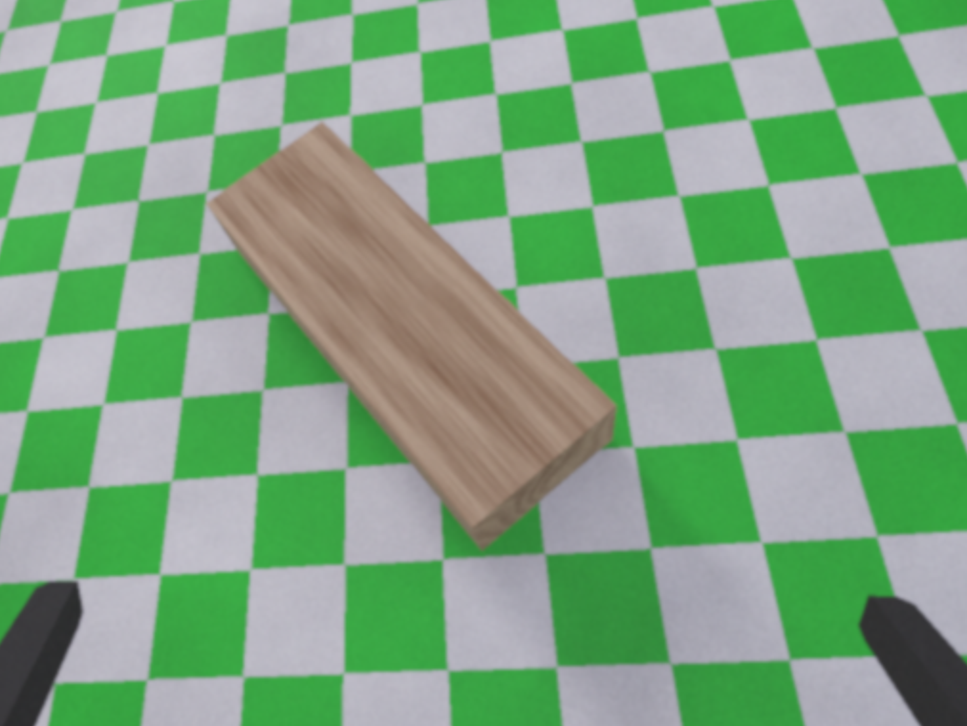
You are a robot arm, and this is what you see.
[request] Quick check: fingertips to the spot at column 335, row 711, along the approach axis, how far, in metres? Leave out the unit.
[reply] 0.039
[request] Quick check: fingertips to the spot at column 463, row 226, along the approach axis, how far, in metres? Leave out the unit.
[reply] 0.121
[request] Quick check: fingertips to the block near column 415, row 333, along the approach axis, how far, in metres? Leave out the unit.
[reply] 0.081
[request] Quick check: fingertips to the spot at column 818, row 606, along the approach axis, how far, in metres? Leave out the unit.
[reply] 0.043
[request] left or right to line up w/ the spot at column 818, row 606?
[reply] right
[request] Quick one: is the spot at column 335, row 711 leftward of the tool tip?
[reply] Yes
